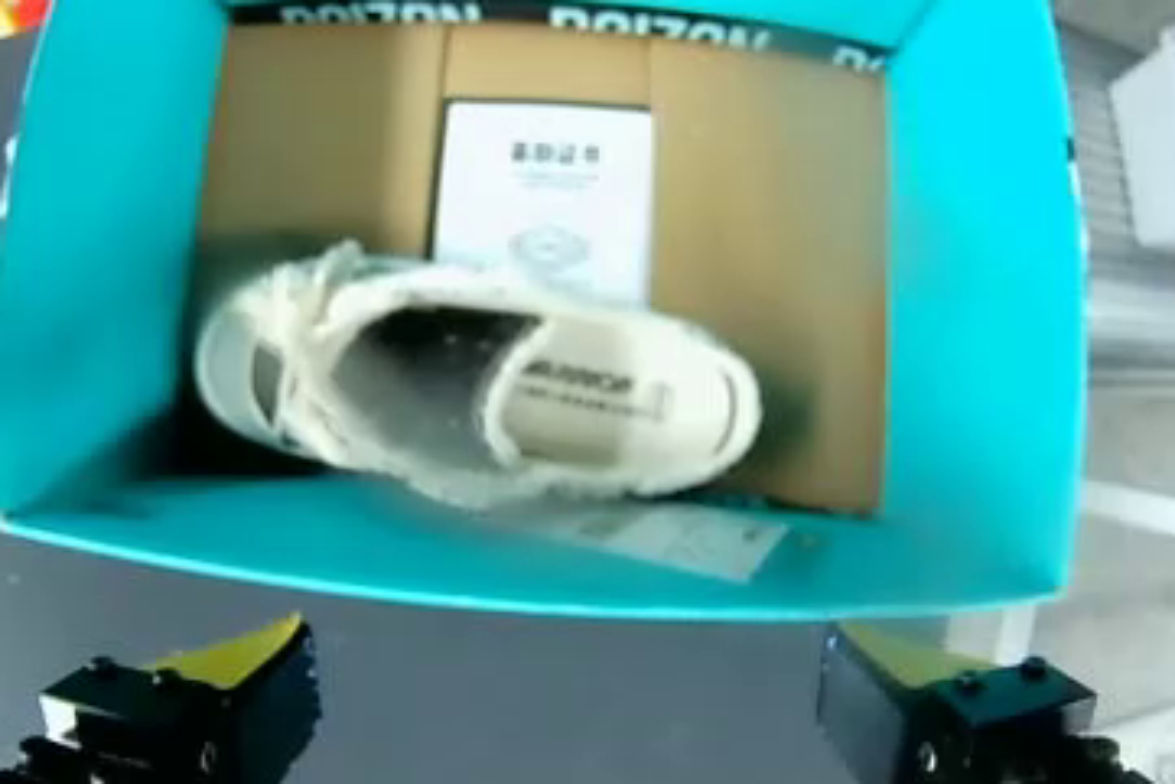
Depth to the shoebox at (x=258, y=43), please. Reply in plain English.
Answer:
Relative to the camera, the shoebox at (x=258, y=43) sits at a depth of 33.4 cm.
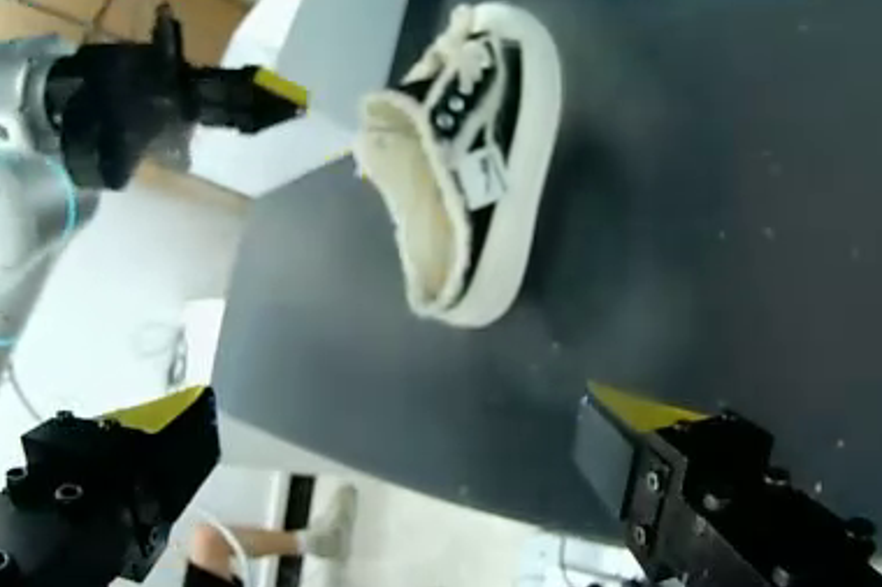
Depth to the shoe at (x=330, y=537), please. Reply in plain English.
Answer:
Relative to the camera, the shoe at (x=330, y=537) sits at a depth of 141.9 cm.
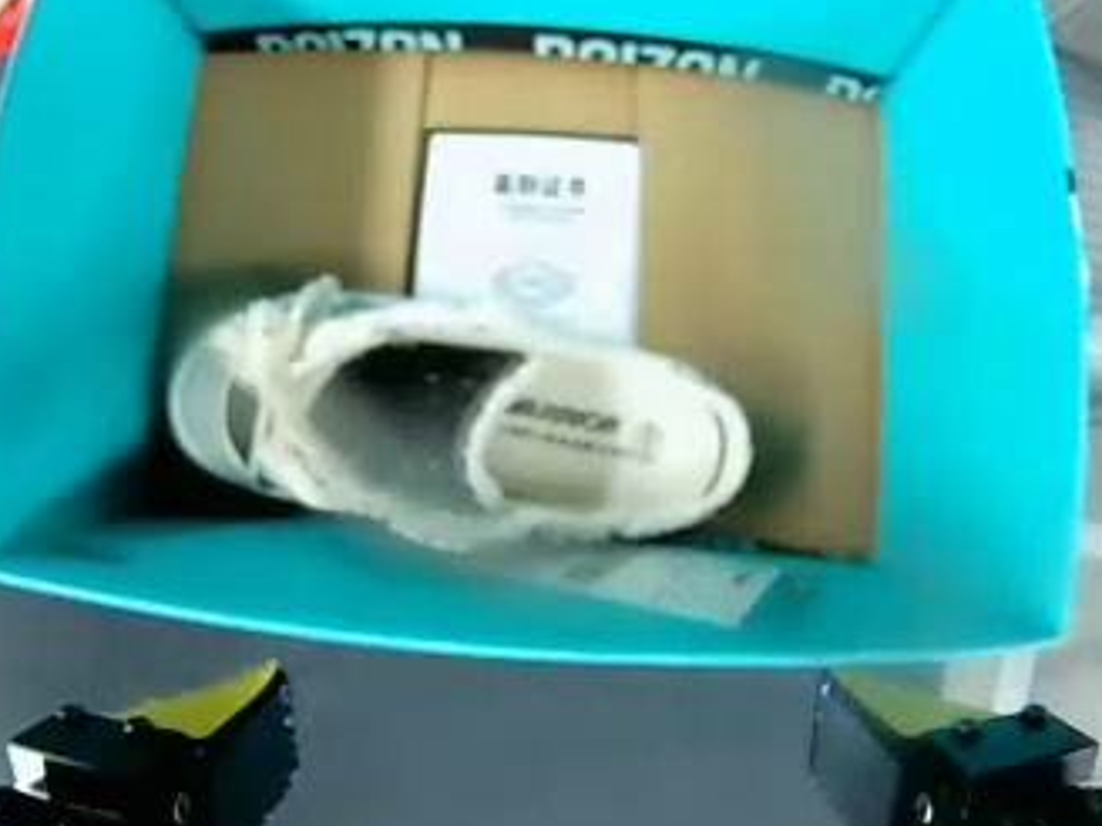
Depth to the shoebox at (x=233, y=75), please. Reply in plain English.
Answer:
Relative to the camera, the shoebox at (x=233, y=75) sits at a depth of 33.5 cm.
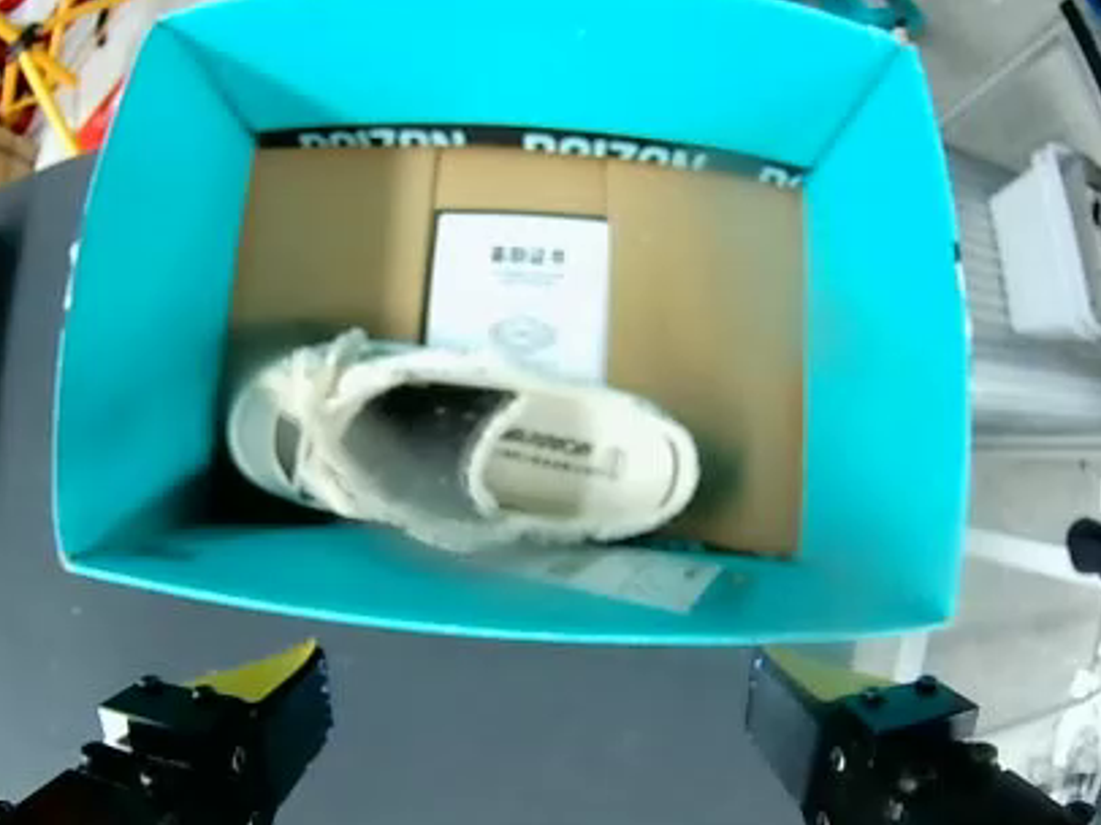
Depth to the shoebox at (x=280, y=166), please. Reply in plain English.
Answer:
Relative to the camera, the shoebox at (x=280, y=166) sits at a depth of 33.4 cm.
